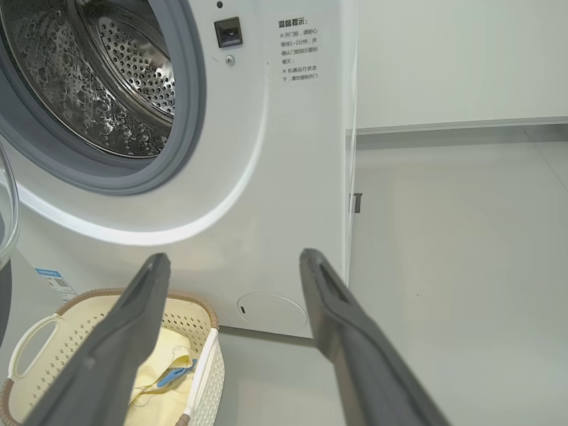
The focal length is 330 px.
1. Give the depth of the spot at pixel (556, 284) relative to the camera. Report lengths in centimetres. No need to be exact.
58
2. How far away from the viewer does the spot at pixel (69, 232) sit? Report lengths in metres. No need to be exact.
0.46
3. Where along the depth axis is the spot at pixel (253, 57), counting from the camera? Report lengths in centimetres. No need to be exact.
27
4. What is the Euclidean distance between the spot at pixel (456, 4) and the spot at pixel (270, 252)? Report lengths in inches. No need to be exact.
27
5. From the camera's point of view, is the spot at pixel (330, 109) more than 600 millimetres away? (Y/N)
N
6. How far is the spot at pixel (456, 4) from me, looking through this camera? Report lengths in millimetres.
733
